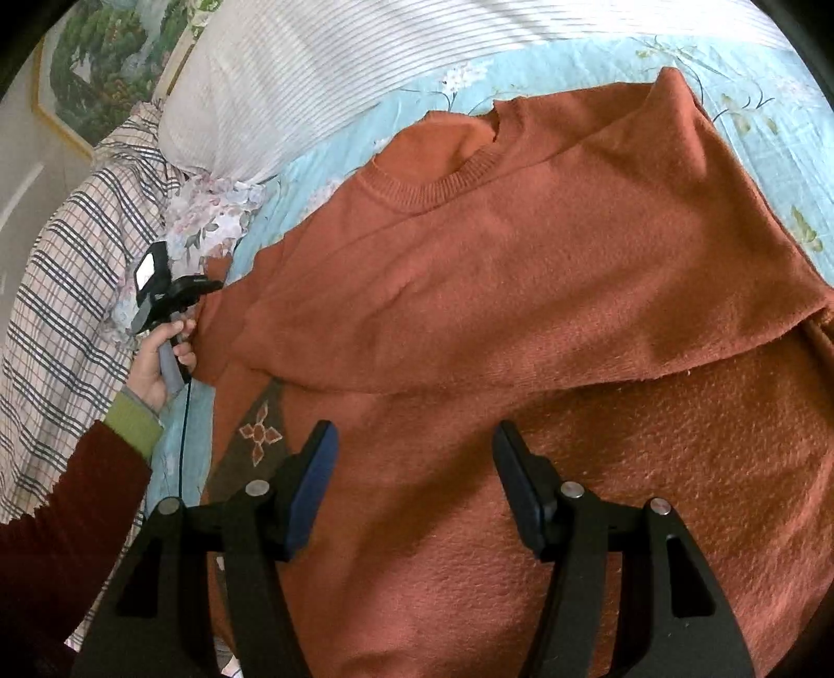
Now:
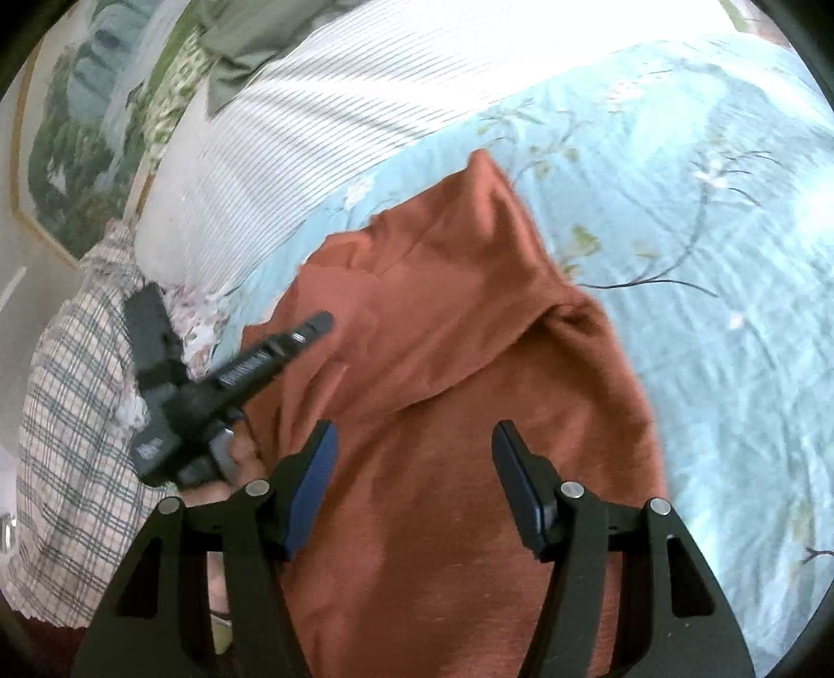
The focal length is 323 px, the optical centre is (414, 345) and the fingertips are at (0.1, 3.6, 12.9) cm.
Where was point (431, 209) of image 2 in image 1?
[596, 115]
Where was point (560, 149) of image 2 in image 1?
[757, 113]
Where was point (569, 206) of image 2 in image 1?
[781, 181]
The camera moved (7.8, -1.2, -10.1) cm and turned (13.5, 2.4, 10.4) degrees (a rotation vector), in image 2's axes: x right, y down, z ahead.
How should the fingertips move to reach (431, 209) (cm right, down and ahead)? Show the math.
Match in image 1: (596, 115)
Lens distortion: too large to triangulate
Estimated depth ≈ 30.9 cm
Right of the camera ≈ 1.7 cm
Down from the camera ≈ -13.8 cm
Offset = (right, down, depth) - fingertips = (1.7, -13.8, 30.9) - (0.1, 3.6, 12.9) = (1.6, -17.4, 18.0) cm
Would the fingertips close on that exact spot? no
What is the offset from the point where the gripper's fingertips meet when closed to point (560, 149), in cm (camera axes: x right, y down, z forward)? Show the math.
Match in image 1: (757, 113)
Lens distortion: too large to triangulate
Estimated depth ≈ 22.3 cm
Right of the camera ≈ 12.7 cm
Down from the camera ≈ -17.0 cm
Offset = (right, down, depth) - fingertips = (12.7, -17.0, 22.3) - (0.1, 3.6, 12.9) = (12.6, -20.6, 9.4) cm
Would the fingertips close on that exact spot? no
